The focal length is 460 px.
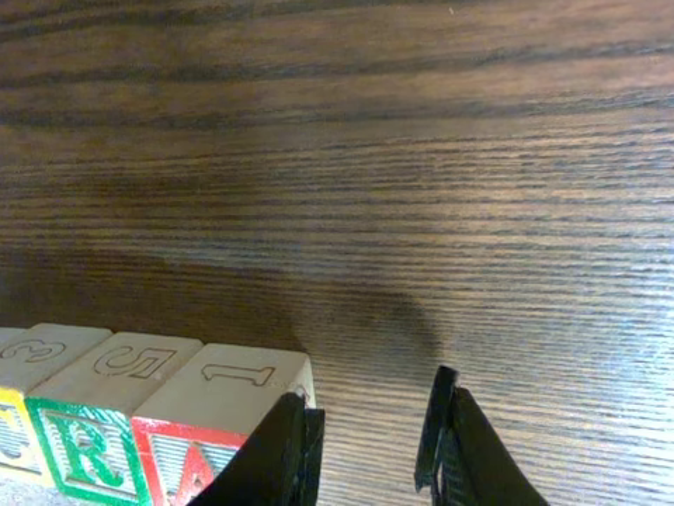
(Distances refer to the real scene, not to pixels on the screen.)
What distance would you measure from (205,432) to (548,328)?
2.86 inches

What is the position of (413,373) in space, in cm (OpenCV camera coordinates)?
(1.8, 2.8, 10.7)

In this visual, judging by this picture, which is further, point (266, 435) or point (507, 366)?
point (507, 366)

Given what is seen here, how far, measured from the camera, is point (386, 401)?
0.112m

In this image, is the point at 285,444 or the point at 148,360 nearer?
the point at 285,444

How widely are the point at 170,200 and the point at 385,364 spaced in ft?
0.215

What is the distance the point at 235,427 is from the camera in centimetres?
8.9

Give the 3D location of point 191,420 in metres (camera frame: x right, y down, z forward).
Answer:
(-0.029, 0.034, 0.092)

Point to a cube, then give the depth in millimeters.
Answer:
(201, 457), 92 millimeters

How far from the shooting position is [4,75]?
11.5cm

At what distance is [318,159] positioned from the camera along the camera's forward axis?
0.317ft

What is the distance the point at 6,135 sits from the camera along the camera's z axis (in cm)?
12.1

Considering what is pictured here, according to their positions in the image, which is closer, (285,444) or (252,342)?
(285,444)

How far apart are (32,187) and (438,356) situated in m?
0.116

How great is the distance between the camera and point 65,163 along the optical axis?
118 millimetres

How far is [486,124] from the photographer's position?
0.084 m

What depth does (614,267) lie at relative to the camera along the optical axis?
0.281ft

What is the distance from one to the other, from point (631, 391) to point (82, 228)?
13.8cm
